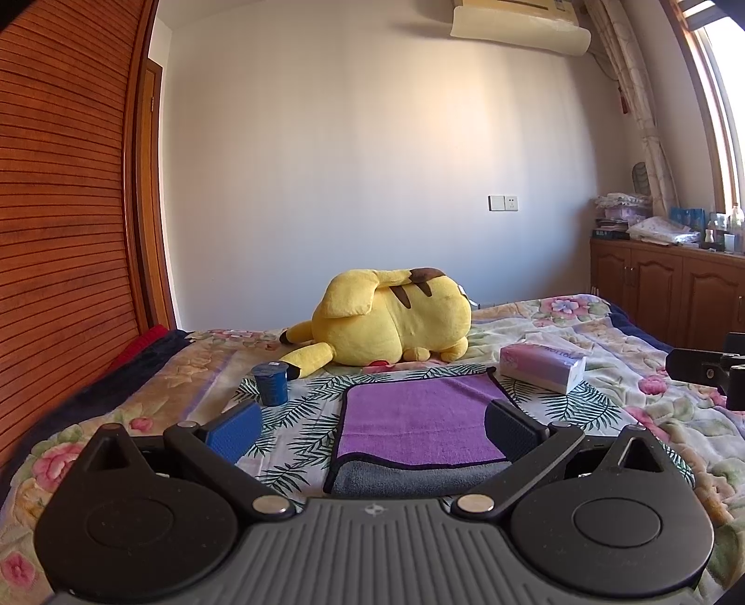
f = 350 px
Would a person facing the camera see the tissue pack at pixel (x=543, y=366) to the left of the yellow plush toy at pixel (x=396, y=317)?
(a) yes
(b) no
(a)

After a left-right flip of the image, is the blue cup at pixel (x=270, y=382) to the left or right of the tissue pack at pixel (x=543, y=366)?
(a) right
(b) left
(a)

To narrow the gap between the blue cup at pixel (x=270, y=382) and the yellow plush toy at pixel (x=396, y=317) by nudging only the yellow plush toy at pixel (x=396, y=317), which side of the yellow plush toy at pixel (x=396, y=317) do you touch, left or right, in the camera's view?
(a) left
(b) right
(b)

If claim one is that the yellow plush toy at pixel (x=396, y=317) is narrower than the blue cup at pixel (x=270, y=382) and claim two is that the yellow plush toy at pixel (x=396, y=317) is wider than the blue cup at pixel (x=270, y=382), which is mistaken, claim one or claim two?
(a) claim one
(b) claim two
(a)

